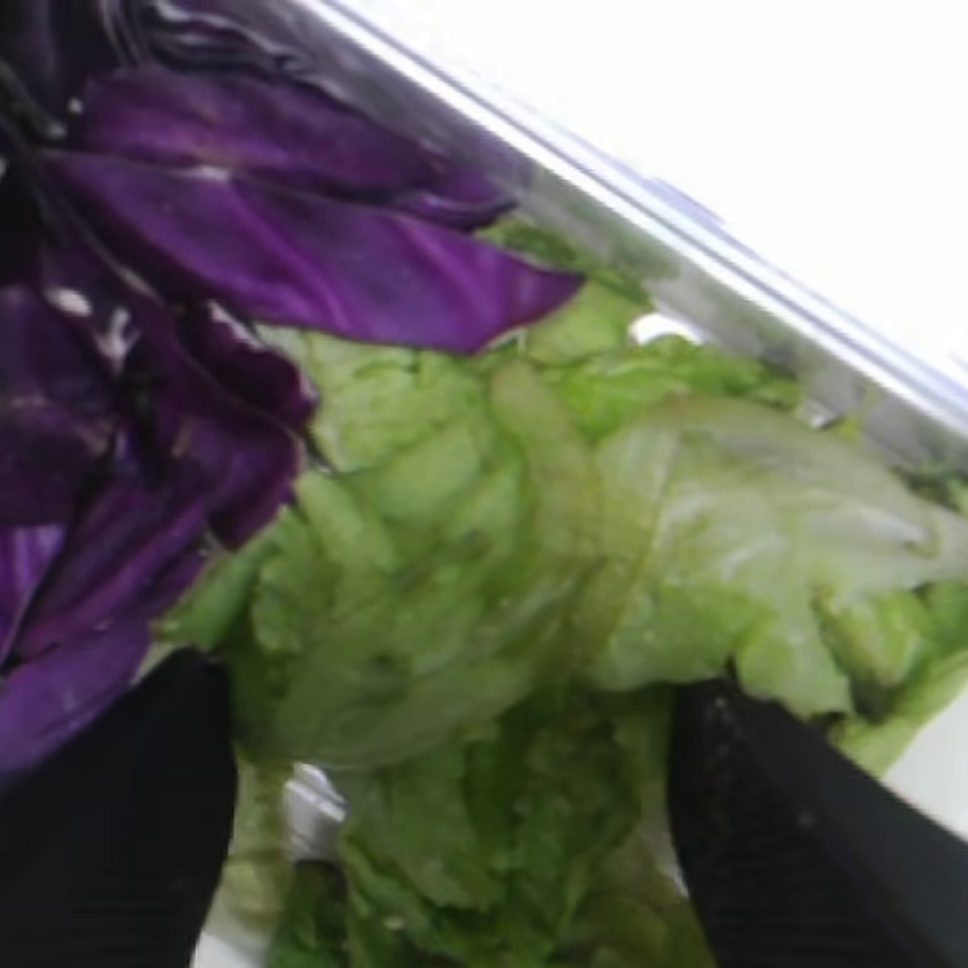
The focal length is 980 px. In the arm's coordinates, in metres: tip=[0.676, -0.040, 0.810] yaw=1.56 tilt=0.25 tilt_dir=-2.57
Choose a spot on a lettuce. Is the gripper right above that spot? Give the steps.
Lettuce: pixel (612, 587)
Where the gripper would land: (454, 715)
Error right in the image ≈ 0.019 m
Error up in the image ≈ 0.018 m
Image right, in the arm's axes = (cos(yaw), sin(yaw)) = (cos(1.56), sin(1.56)) = (0.011, 1.000)
Image up, in the arm's axes = (-sin(yaw), cos(yaw)) = (-1.000, 0.011)
Move = error right × image right + error up × image up = 0.019 × (0.011, 1.000) + 0.018 × (-1.000, 0.011) = (-0.018, 0.019) m
New position = tip + move = (0.676, -0.040) + (-0.018, 0.019) = (0.658, -0.021) m
Distance to move = √((-0.018)² + 0.019²) = 0.026 m
Lined up (within 0.02 m)? 0.026 ≥ 0.02, so no
